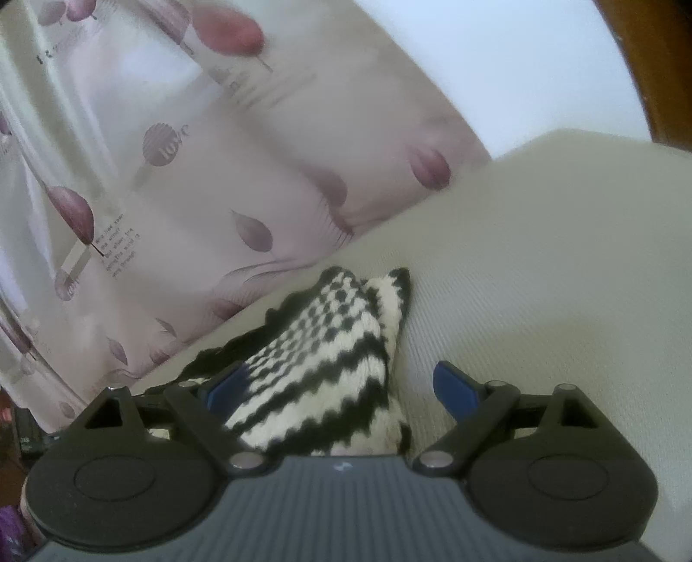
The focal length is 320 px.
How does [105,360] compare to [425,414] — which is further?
[105,360]

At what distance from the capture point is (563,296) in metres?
0.169

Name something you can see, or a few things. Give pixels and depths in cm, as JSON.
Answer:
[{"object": "printed curtain", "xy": [195, 195], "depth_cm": 47.4}]

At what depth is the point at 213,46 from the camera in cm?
30.7

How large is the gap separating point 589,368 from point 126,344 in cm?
84.7

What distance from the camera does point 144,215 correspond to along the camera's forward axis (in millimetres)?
472

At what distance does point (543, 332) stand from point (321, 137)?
374 millimetres

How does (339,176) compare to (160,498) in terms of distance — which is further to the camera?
(339,176)

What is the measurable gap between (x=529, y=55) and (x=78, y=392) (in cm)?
128.4

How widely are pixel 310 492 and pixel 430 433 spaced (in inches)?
4.80

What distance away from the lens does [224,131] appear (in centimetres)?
42.5

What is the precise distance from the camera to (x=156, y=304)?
21.65 inches

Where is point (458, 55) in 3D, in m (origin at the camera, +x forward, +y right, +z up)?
(0.370, 0.169, 0.355)

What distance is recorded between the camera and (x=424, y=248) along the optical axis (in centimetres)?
33.4

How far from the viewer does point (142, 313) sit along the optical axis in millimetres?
597

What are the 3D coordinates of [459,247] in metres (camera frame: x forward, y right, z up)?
(0.292, 0.107, 0.041)

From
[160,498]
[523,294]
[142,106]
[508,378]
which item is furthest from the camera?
[142,106]

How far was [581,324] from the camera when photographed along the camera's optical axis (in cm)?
14.6
